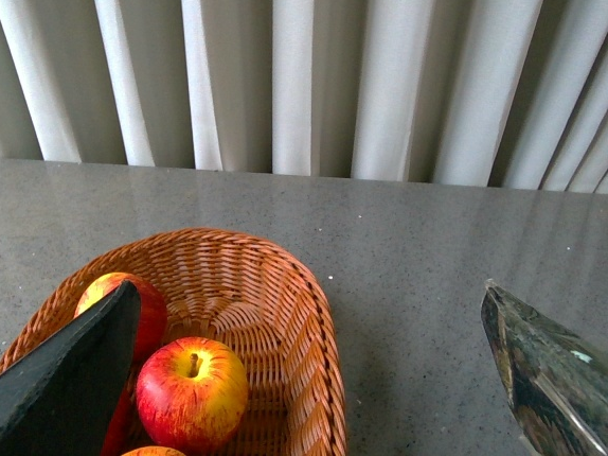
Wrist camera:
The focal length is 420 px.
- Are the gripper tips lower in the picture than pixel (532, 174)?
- Yes.
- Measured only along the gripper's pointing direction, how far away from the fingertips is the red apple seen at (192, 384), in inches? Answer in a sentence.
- To be level with the red apple seen at (192, 384), the gripper must still advance 3.7 in.
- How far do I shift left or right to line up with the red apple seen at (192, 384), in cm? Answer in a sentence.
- Measured left/right from the fingertips, the red apple seen at (192, 384) sits 5.5 cm to the left.
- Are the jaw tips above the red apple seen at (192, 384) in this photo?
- Yes.
